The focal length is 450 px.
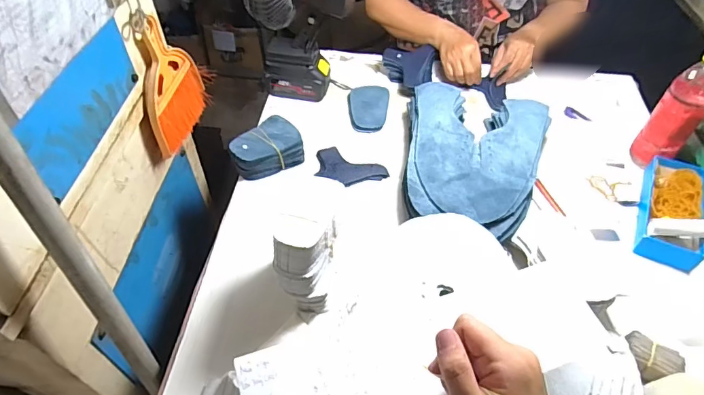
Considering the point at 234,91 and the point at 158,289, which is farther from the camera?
the point at 234,91

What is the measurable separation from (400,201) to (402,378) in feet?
1.172

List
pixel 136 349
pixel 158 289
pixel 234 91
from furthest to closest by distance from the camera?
pixel 234 91, pixel 158 289, pixel 136 349

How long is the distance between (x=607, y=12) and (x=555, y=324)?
6.279 feet

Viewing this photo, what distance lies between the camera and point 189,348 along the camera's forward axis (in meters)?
0.547

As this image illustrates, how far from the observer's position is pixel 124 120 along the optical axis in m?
0.606

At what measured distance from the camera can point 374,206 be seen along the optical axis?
0.701 meters

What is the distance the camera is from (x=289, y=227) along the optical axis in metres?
0.666

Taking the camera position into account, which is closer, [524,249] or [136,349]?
[136,349]

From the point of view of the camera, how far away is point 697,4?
1049 millimetres

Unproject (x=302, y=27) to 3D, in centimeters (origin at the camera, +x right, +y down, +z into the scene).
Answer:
(-8.8, -30.3, 79.7)

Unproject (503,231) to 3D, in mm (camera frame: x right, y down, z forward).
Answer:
(211, 47, 622)

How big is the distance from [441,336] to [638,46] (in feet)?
6.916

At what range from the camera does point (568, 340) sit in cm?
48.8

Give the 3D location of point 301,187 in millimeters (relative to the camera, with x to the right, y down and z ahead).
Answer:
(-80, -16, 713)

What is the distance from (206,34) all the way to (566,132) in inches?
76.06

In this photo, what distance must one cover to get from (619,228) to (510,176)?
0.226m

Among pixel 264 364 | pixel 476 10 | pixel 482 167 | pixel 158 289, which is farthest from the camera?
pixel 476 10

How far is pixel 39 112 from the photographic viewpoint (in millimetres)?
442

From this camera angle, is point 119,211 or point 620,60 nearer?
point 119,211

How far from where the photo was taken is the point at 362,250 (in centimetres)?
57.0

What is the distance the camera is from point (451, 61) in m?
0.866

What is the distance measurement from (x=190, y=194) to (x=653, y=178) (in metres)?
0.809
